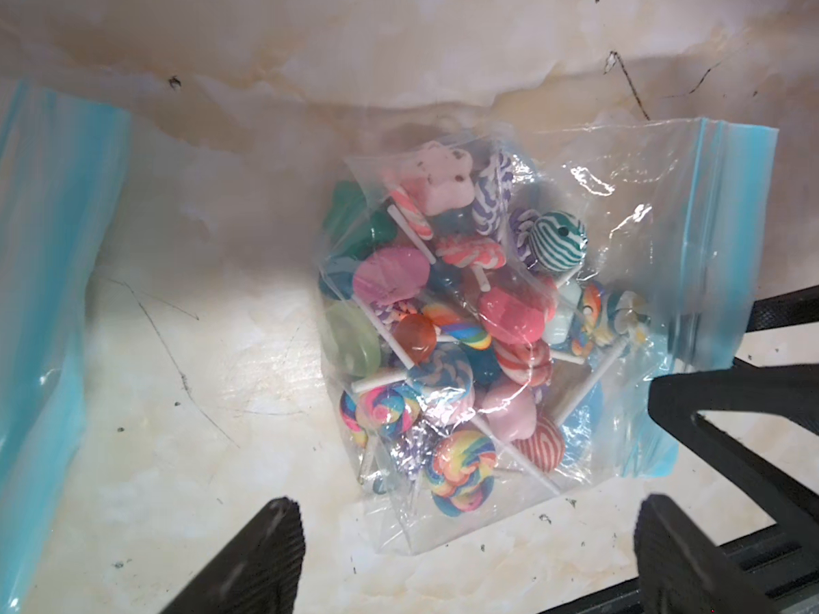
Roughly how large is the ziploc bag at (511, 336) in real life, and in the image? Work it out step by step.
Physical size ≈ 14.0 cm
Edge pixels: (323, 342), (743, 330)
Size in the image = √((743 − 323)² + (342 − 330)²) = 420 px
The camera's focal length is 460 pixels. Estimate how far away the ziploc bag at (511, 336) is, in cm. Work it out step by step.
Depth = focal length × physical size / size in the image = 460 × 14.0 / 420 = 15.3 cm
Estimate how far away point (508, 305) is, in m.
0.150
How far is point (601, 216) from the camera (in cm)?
16.5
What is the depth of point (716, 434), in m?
0.145
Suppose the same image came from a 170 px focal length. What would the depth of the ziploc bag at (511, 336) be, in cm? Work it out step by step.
Depth = focal length × physical size / size in the image = 170 × 14.0 / 420 = 5.7 cm
